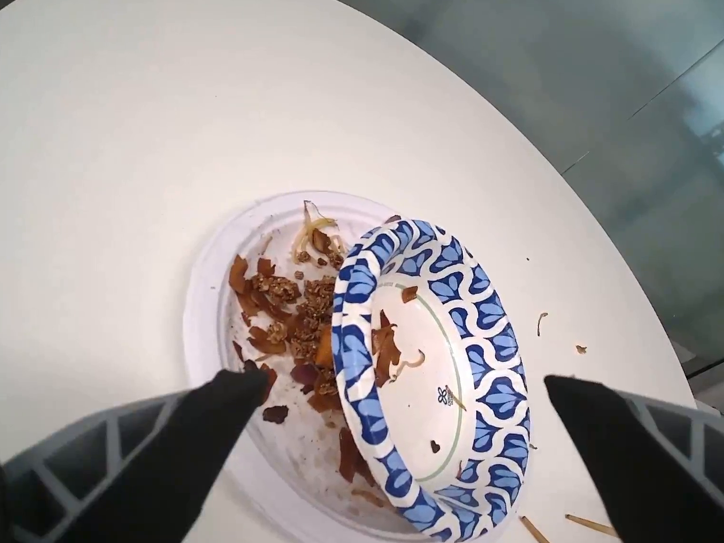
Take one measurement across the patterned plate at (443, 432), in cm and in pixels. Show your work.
True size ≈ 17.0 cm
Edges: (400, 220), (463, 541)
Size in pixels = √((463 − 400)² + (541 − 220)²) = 327 px
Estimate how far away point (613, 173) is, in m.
1.078
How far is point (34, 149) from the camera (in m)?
0.234
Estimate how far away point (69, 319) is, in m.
0.204
